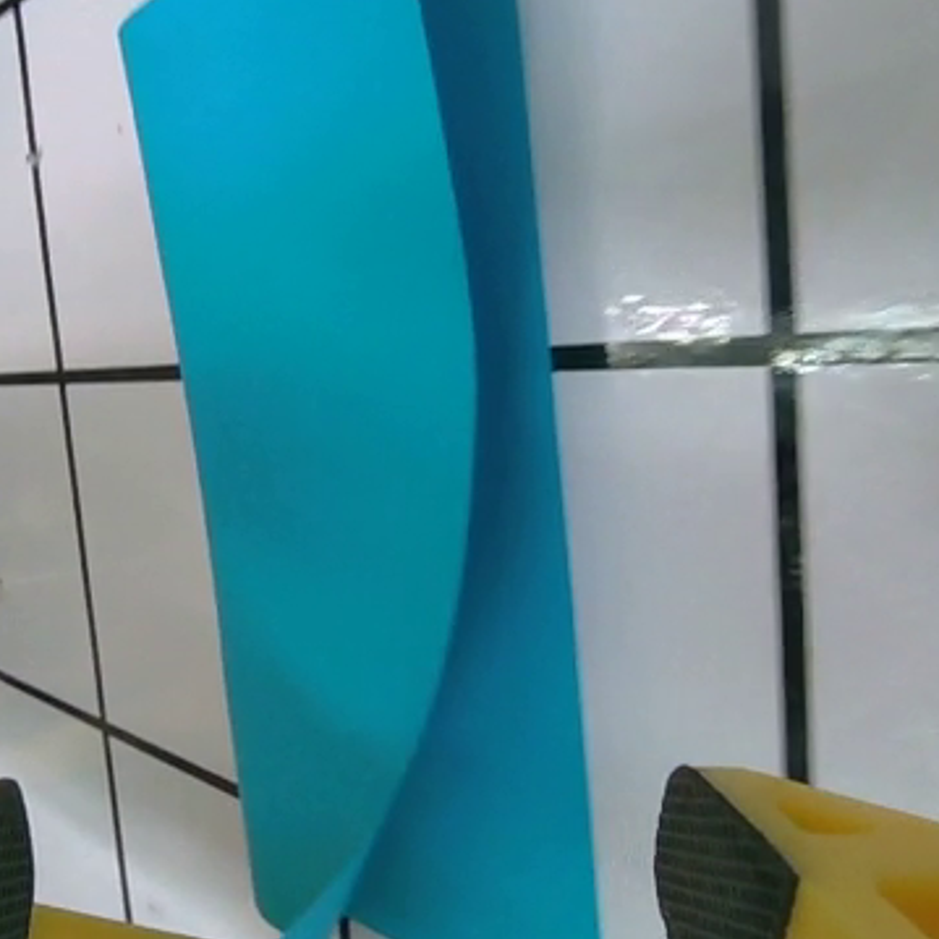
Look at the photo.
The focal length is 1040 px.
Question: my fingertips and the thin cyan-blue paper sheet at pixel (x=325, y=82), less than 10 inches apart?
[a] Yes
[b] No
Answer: [a] Yes

